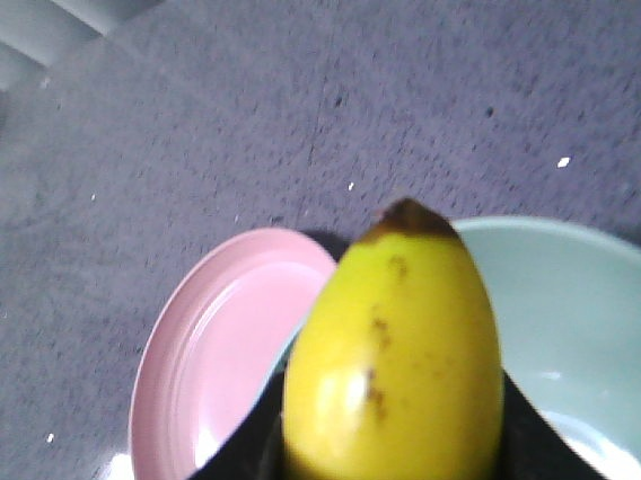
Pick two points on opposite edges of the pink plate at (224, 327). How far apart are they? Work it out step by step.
Actual size ≈ 19.6 cm
Edges: (135, 479), (284, 229)
Size in pixels = √((284 − 135)² + (479 − 229)²) = 291 px
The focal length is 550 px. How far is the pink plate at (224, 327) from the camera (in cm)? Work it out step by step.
Distance = focal length × actual size ÷ size in pixels = 550 × 19.6 ÷ 291 = 37.0 cm
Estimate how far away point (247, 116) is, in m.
0.48
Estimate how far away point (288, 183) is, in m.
0.42
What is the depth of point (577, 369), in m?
0.22
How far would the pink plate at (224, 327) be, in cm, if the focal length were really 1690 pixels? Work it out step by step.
Distance = focal length × actual size ÷ size in pixels = 1690 × 19.6 ÷ 291 = 113.8 cm
